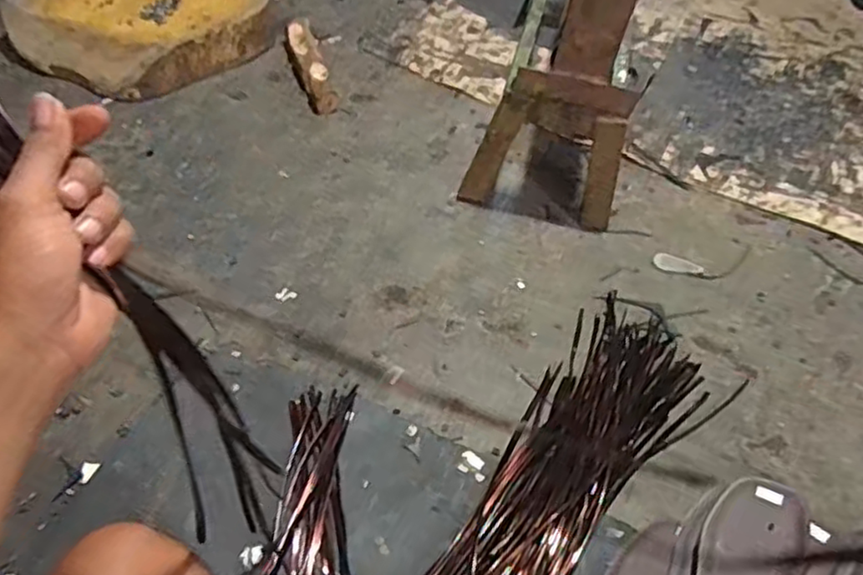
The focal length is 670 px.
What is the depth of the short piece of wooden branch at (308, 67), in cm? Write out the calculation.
Edge pixels: (291, 20), (328, 114)
True span ~ 20.1 cm
Span in the image = sqrt((328 - 291)**2 + (114 - 20)**2) = 101 px
Distance from the camera = focal length * true span / span in the image = 670 * 20.1 / 101 = 133.3 cm
